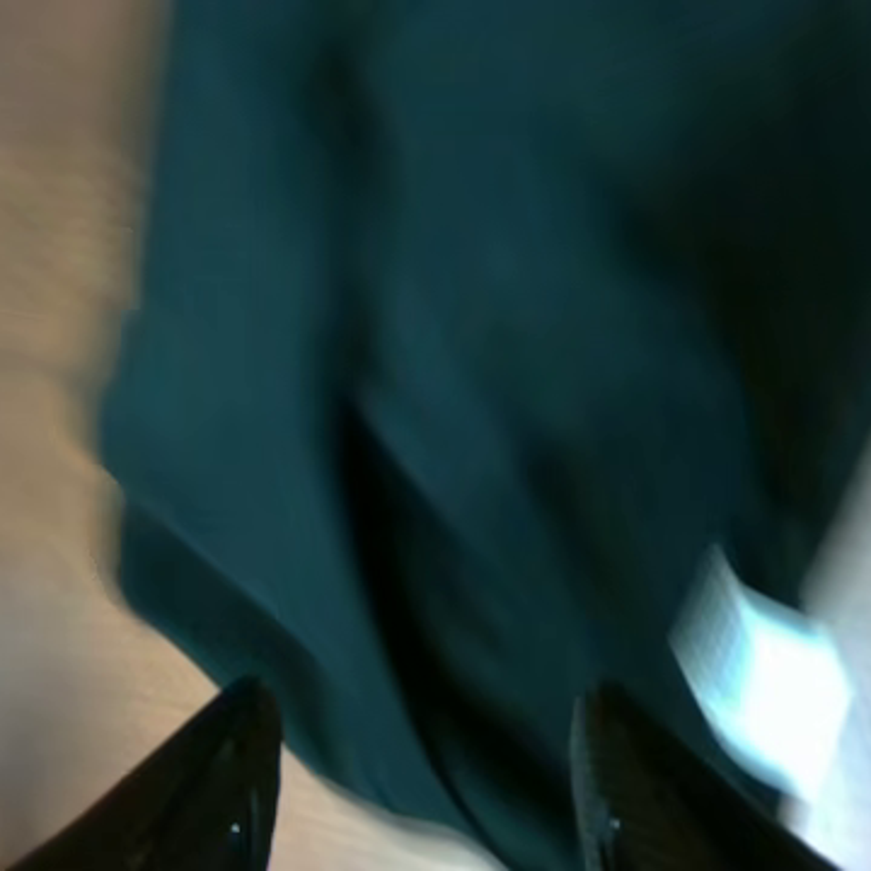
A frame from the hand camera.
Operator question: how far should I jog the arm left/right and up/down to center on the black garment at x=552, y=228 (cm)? right: 3 centimeters; up: 4 centimeters
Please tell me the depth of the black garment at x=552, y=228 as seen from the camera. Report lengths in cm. 19 centimeters
